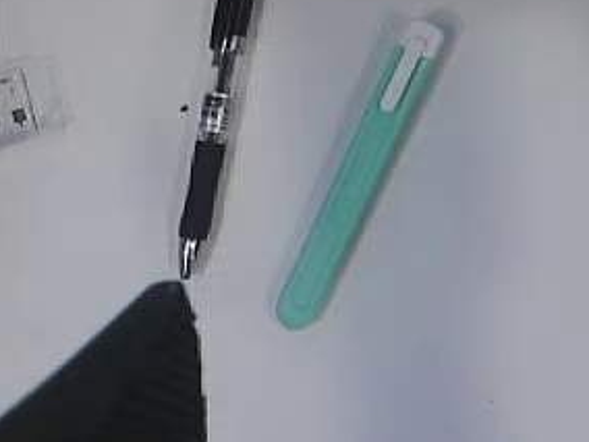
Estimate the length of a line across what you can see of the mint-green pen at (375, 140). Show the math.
Actual size ≈ 12.7 cm
Opposite edges: (290, 326), (430, 23)
Size in the image = √((430 − 290)² + (326 − 23)²) = 334 px
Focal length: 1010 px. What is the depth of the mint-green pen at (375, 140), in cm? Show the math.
Distance from the camera = focal length × actual size / size in the image = 1010 × 12.7 / 334 = 38.4 cm
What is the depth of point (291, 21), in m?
0.404
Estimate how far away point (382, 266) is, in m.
0.392
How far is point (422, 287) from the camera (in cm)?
38.9
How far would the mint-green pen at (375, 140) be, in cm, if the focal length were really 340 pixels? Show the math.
Distance from the camera = focal length × actual size / size in the image = 340 × 12.7 / 334 = 12.9 cm
